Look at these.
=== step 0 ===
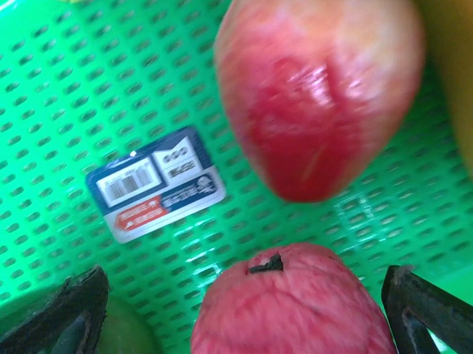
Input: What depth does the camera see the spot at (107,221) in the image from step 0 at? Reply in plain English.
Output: The distance from the camera to the spot at (107,221) in the image from step 0 is 5.1 in.
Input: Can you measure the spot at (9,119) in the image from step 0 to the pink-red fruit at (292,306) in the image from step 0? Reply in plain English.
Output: The pink-red fruit at (292,306) in the image from step 0 lies at a distance from the spot at (9,119) in the image from step 0 of about 5.5 in.
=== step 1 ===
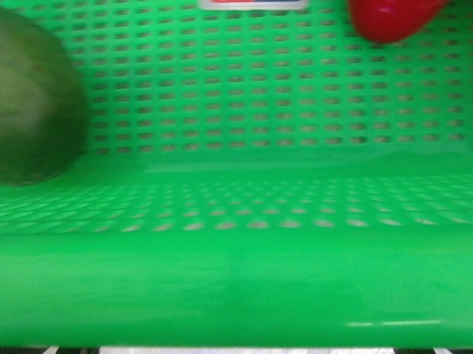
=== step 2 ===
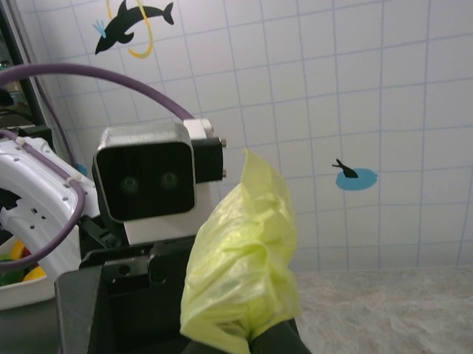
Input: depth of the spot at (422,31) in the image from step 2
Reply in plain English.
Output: From the lens, the spot at (422,31) in the image from step 2 is about 19.8 in away.
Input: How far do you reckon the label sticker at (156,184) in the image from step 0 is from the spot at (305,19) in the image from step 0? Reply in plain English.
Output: In the real scene, the label sticker at (156,184) in the image from step 0 and the spot at (305,19) in the image from step 0 are separated by 3.4 in, point to point.
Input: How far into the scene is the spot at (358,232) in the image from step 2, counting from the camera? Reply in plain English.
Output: The spot at (358,232) in the image from step 2 appears at a camera distance of 25.6 in.
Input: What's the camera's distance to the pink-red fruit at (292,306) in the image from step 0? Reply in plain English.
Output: The pink-red fruit at (292,306) in the image from step 0 appears at a camera distance of 3.0 in.
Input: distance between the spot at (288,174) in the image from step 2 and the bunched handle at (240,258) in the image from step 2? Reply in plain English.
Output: The spot at (288,174) in the image from step 2 and the bunched handle at (240,258) in the image from step 2 sit about 21.9 in from each other.
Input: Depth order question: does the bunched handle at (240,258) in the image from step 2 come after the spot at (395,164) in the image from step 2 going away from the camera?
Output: no
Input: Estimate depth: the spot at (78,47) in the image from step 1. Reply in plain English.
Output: The distance from the camera to the spot at (78,47) in the image from step 1 comes out to 6.2 in.
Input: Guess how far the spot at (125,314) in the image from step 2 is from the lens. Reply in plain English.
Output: The depth of the spot at (125,314) in the image from step 2 is 5.7 in.
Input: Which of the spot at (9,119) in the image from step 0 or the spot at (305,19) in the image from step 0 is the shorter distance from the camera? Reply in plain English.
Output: Of the spot at (9,119) in the image from step 0 and the spot at (305,19) in the image from step 0, the one in front from the camera's view is the spot at (305,19) in the image from step 0.
